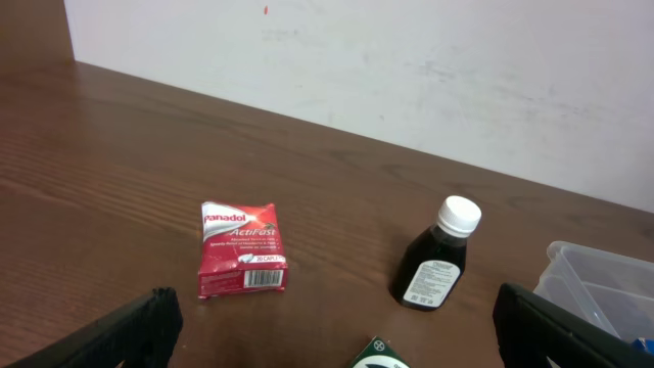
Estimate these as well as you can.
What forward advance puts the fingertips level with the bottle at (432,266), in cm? About 14.8 cm.
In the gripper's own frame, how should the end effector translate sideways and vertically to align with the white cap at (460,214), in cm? 10.1 cm right / 6.1 cm down.
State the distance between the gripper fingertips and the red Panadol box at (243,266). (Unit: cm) About 18.6 cm.
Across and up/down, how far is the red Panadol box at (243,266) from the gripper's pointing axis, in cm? 6.8 cm left / 10.3 cm down.
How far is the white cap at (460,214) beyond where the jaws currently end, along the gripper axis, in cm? About 14.9 cm.
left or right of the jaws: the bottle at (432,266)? Right.
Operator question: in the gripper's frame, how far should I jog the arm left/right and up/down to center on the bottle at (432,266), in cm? 8.6 cm right / 11.1 cm down.
